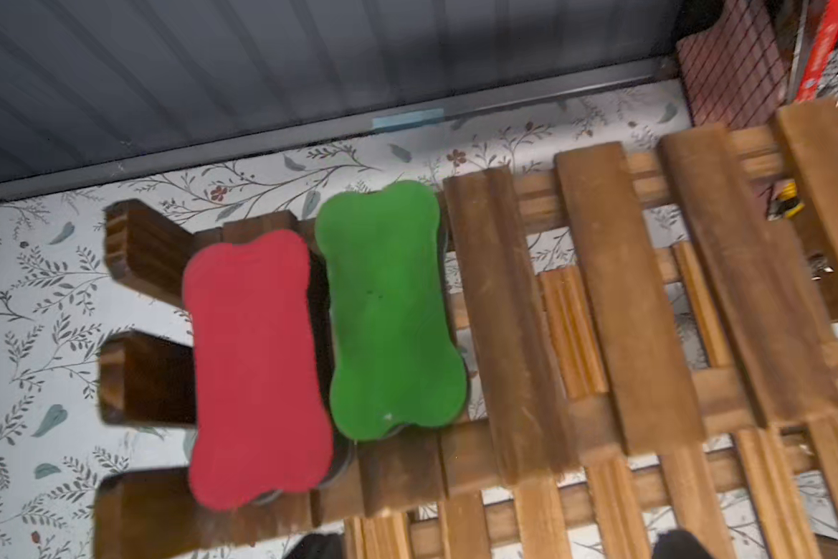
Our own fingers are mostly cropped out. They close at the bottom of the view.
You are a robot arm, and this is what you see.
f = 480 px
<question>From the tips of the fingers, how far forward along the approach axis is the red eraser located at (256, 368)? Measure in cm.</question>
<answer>4.6</answer>
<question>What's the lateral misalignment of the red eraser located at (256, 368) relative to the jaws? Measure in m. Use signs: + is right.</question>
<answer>-0.064</answer>
